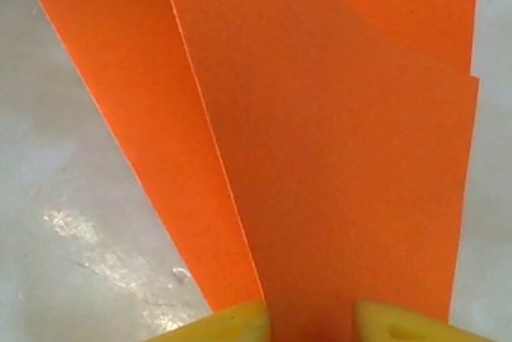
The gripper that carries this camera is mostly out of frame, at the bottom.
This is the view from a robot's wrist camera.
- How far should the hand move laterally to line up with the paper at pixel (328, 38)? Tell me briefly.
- Estimate: 0.3 centimeters right.
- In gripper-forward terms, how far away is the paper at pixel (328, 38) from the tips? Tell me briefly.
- About 4.3 centimeters, forward only.
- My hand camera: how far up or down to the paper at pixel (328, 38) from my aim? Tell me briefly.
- Shift 3.3 centimeters up to line up.
